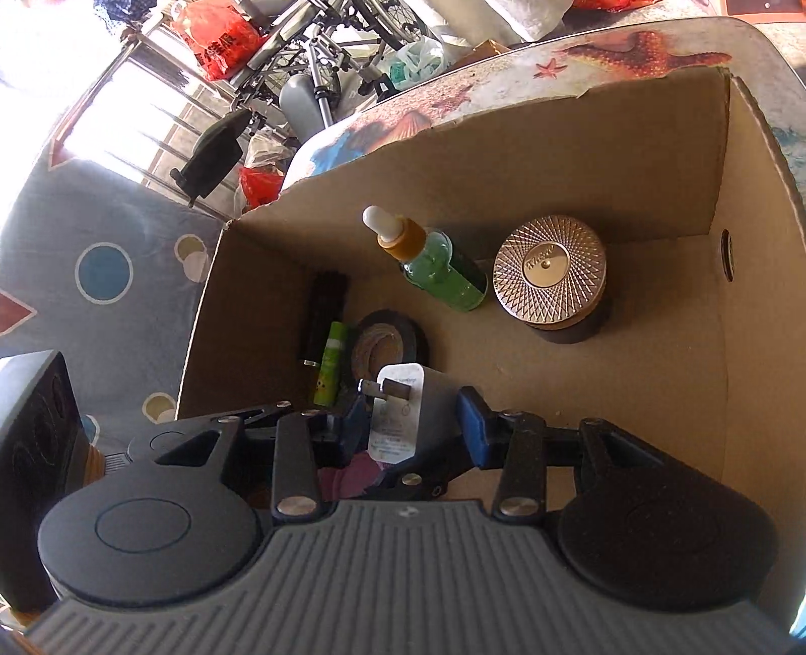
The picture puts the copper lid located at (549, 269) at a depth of 17.2 cm.
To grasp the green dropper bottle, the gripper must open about 3.1 cm.
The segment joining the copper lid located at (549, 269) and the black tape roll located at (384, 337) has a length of 13.0 cm.
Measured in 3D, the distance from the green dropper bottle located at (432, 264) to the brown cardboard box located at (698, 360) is 15.5 cm.
